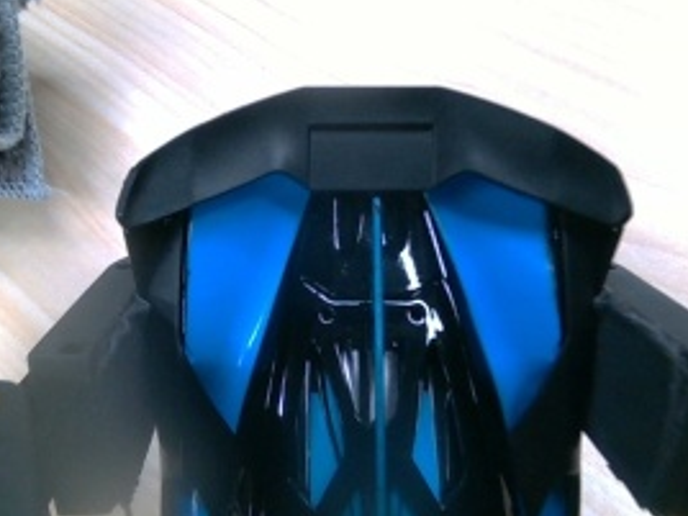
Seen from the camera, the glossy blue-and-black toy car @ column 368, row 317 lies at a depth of 0.080 m.
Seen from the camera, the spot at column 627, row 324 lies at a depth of 0.075 m.
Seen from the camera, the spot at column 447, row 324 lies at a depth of 0.081 m.
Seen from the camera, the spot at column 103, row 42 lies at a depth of 0.208 m.
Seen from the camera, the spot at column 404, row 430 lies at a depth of 0.080 m.
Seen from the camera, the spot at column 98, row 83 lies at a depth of 0.199 m.
